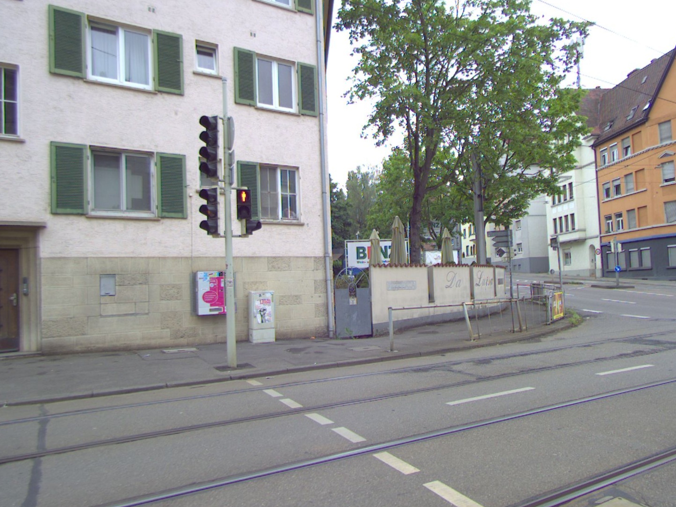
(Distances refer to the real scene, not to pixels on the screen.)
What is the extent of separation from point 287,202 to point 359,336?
13.4 feet

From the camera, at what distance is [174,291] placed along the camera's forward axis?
11026 millimetres

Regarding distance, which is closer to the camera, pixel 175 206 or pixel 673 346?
pixel 673 346

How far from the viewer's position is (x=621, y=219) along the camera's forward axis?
4431 centimetres

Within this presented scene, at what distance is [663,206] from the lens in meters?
39.8

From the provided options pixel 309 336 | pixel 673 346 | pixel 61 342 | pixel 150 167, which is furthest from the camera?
pixel 309 336

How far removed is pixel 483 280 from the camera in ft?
60.3

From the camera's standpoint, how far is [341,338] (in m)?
11.5

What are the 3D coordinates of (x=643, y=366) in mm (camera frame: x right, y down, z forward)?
(4895, 1735, 7310)

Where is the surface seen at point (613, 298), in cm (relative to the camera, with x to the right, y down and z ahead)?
(1323, 207, 2199)

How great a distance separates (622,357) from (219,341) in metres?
8.66

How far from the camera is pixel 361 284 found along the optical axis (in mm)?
15530

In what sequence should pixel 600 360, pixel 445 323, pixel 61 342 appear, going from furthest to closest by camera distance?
pixel 445 323, pixel 61 342, pixel 600 360

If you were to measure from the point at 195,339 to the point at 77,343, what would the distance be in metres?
2.50

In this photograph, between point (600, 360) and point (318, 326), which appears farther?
point (318, 326)

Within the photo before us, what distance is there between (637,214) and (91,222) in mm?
46228

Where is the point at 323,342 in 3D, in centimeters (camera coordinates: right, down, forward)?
(-35, 210, 1132)

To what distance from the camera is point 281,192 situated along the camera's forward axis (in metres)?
13.1

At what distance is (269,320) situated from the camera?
1174cm

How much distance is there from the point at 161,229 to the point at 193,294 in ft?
5.49

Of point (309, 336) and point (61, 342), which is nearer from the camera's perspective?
point (61, 342)

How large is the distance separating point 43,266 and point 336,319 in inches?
290

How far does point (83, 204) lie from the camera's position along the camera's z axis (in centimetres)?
1017
